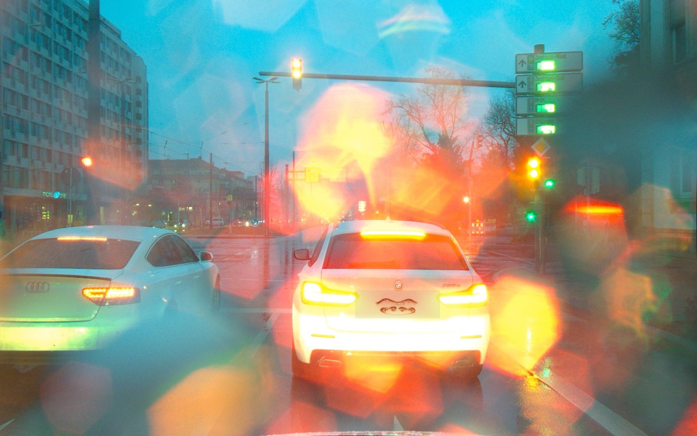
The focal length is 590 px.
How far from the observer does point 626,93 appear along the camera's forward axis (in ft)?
51.3

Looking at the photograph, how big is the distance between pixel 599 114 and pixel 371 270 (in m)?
13.2

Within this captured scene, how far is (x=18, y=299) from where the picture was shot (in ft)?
16.1

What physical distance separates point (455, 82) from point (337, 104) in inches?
2070

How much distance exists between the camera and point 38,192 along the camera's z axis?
2915 inches

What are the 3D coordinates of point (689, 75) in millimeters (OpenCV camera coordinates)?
(9206, -3629, 16091)

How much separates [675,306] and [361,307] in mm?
6905

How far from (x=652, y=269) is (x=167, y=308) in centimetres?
1457

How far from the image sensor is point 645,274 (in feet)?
49.4

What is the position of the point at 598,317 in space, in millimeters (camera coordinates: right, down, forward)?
(3881, 1551, 9316)

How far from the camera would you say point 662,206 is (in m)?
17.7

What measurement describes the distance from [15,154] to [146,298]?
74843 millimetres

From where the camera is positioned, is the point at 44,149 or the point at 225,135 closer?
the point at 225,135

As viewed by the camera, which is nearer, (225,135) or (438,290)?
(438,290)

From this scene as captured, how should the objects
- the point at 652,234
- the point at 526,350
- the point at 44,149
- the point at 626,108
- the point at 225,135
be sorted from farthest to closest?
the point at 44,149 → the point at 225,135 → the point at 652,234 → the point at 626,108 → the point at 526,350

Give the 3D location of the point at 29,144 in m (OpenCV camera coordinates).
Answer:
(-39.72, -8.13, 71.68)

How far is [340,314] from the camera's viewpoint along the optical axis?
4824mm

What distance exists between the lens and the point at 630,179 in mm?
15768

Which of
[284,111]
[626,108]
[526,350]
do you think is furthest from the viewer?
[284,111]

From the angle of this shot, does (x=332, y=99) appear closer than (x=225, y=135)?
No

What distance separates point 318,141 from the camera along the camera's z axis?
6900 centimetres

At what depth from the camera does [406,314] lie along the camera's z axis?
485cm

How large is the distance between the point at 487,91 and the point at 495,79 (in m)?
0.38
